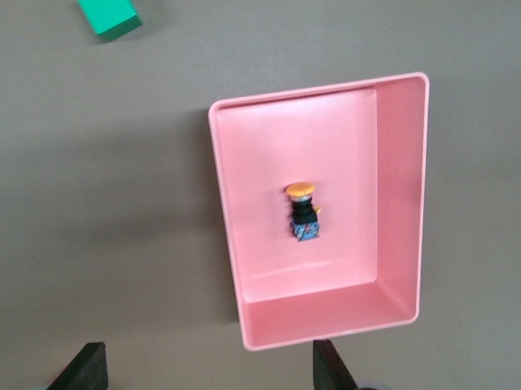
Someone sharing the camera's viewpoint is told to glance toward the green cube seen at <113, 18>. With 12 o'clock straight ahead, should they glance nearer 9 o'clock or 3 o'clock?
9 o'clock
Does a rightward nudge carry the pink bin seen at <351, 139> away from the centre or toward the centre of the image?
away from the centre
